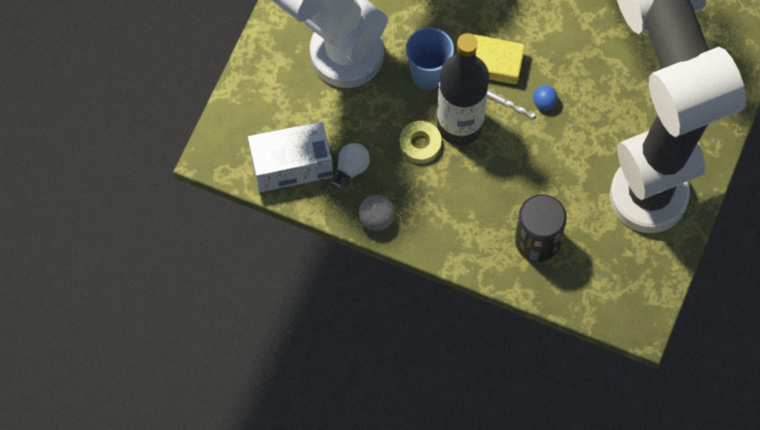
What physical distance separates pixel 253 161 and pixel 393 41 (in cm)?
33.1

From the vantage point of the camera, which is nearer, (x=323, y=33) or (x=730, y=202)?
(x=323, y=33)

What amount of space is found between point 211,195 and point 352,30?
1.12 metres

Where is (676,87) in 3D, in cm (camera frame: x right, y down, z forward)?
(40.5, -17.4, 281.9)

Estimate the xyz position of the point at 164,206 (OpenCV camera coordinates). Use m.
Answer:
(-0.445, -0.018, 4.264)

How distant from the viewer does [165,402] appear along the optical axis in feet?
13.49

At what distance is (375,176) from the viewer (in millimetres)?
3318

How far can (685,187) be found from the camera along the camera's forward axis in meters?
3.27

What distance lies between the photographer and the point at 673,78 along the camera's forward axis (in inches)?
111.27

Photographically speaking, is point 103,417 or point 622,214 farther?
point 103,417

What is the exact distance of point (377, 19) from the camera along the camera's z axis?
3234 mm

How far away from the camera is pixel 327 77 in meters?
3.35

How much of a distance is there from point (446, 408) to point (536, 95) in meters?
0.97

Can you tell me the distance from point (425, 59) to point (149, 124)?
110.2cm

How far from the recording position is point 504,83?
337.5cm

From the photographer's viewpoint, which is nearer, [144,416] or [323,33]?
[323,33]

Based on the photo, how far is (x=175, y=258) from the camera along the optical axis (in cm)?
422.3

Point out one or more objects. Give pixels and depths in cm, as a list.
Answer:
- ball (545, 98): 332.7 cm
- can (540, 227): 316.8 cm
